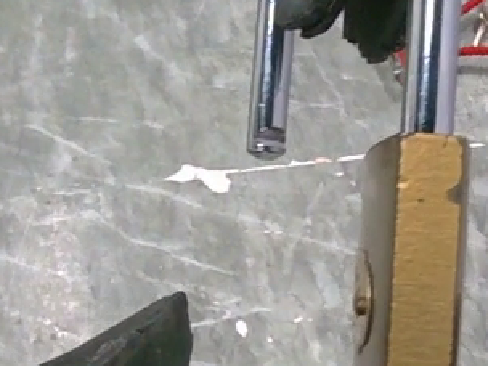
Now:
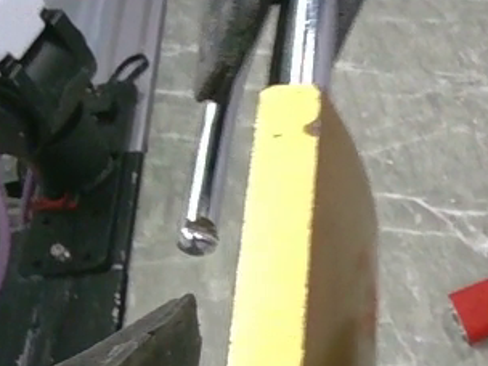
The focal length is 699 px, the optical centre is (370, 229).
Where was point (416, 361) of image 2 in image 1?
[343, 101]
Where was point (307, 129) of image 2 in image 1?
moved
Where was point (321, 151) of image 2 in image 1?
moved
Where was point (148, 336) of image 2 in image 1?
on the gripper
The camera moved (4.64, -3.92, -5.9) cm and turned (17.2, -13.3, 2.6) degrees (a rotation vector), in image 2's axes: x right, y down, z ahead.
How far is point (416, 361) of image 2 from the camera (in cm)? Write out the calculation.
In image 1: (343, 101)
Lens distortion: small
With the camera's turn undone = (343, 101) rotated by (-17.2, 13.3, -2.6) degrees = (507, 311)
Disparity in x = 507 − 416 = 91 px
Pixels from centre = 507 − 370 = 137 px
Depth = (focal length × move right − pixels from centre × move ahead) ÷ disparity = (699 × 4.64 − 137 × (-5.9)) ÷ 91 = (3243.36 − (-808.3)) ÷ 91 = 4051.66 ÷ 91 = 44.5 cm
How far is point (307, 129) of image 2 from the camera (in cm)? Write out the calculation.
In image 1: it moved, so can't triangulate
Estimated depth ≈ 9.1 cm
